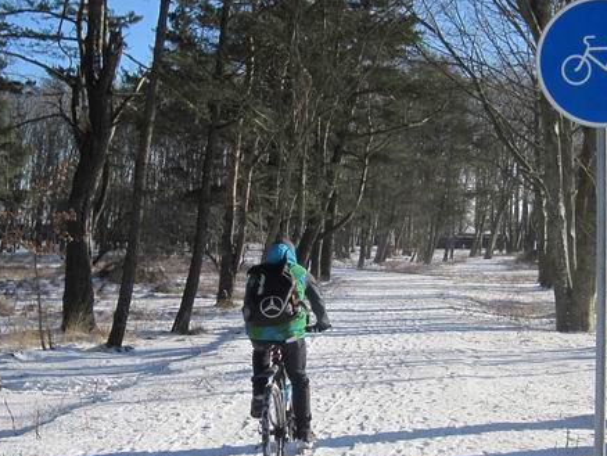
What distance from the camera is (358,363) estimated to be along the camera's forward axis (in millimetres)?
11480

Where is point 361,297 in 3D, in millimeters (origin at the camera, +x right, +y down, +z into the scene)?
(1913, 2309, 25959)

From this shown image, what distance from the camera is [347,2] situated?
20.6 metres

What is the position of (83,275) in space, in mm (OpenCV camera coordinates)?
(-5375, 1156, 19174)

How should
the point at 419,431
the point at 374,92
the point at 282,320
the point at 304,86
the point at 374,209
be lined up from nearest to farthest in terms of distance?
the point at 282,320 < the point at 419,431 < the point at 304,86 < the point at 374,92 < the point at 374,209

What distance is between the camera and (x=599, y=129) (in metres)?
4.09

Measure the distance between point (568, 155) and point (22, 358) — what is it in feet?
37.6

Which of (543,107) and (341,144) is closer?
(543,107)

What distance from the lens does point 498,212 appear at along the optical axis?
211 ft

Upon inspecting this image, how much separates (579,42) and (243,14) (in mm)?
17632

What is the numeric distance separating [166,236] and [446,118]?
56.0ft

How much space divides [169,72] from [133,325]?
7270mm

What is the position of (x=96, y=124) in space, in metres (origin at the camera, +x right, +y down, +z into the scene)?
(-4.90, -2.45, 18.63)

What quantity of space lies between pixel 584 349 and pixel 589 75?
9720 millimetres

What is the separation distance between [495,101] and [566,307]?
9.80m

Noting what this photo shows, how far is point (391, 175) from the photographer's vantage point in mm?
41452

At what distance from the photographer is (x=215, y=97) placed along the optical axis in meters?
18.9

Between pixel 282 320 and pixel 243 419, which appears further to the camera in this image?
pixel 243 419

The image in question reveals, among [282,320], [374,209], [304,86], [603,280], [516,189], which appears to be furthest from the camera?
[516,189]

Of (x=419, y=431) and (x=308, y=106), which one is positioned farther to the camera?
(x=308, y=106)

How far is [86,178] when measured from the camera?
18579mm

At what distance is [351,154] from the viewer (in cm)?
3167

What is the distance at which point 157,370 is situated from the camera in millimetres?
12109
